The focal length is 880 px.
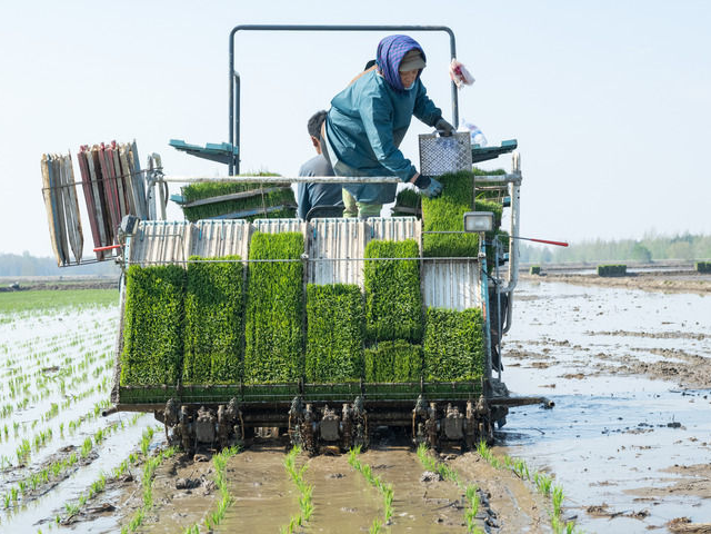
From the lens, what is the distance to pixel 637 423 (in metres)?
9.03

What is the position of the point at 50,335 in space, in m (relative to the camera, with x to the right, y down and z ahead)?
(-8.84, 1.98, 25.26)

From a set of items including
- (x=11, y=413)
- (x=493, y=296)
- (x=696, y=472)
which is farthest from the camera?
(x=11, y=413)

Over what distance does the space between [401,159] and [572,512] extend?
10.3 ft

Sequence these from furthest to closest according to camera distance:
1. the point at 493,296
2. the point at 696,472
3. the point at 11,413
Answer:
the point at 11,413 > the point at 493,296 > the point at 696,472

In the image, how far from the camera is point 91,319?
3229 cm

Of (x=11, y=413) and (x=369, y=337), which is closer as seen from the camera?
(x=369, y=337)

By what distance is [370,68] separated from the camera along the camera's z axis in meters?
7.89

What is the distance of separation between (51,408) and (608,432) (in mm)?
7215

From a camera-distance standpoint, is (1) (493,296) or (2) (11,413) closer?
(1) (493,296)

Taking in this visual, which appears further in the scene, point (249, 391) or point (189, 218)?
point (189, 218)

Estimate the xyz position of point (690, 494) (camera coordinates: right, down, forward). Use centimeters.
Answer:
(231, 157, 608)

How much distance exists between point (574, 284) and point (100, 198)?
143ft

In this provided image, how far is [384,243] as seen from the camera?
7.51 meters

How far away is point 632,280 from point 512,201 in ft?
133

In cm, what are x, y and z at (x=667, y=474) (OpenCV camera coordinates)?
(237, 158, 671)

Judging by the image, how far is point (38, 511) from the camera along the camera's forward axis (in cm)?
627

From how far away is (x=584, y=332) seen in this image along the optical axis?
20521mm

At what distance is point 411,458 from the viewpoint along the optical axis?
23.2 feet

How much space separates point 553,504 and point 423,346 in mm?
1821

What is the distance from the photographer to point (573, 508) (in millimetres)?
5827

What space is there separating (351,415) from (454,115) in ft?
12.3

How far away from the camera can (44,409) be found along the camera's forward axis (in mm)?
11711
